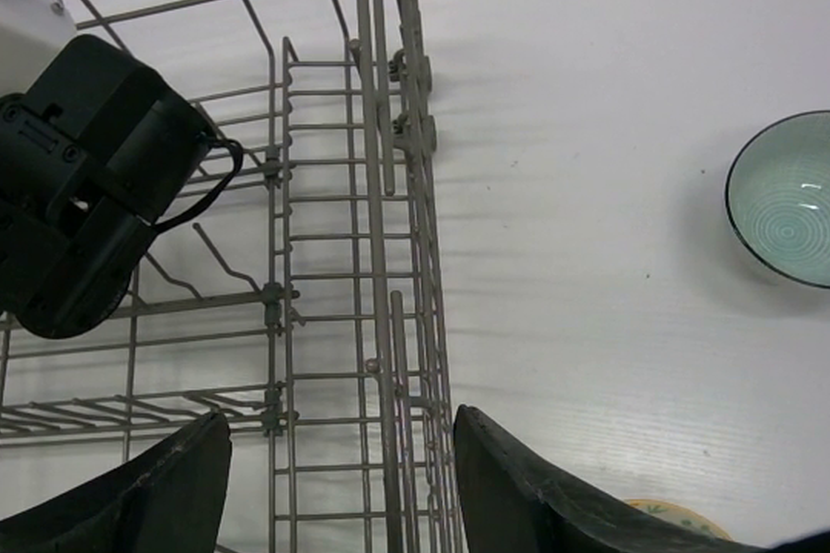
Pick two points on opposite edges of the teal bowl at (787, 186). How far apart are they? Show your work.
Real span: about 9.5 cm
Edges: (788, 119), (788, 277)
Apparent span = 277 - 119 = 158 px
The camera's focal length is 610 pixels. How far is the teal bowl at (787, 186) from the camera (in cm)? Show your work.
Distance = focal length * real span / apparent span = 610 * 9.5 / 158 = 36.7 cm
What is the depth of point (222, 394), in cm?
43.0
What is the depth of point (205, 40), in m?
0.521
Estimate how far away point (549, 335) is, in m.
0.414
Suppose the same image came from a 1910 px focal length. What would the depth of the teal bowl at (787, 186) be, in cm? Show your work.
Distance = focal length * real span / apparent span = 1910 * 9.5 / 158 = 114.8 cm
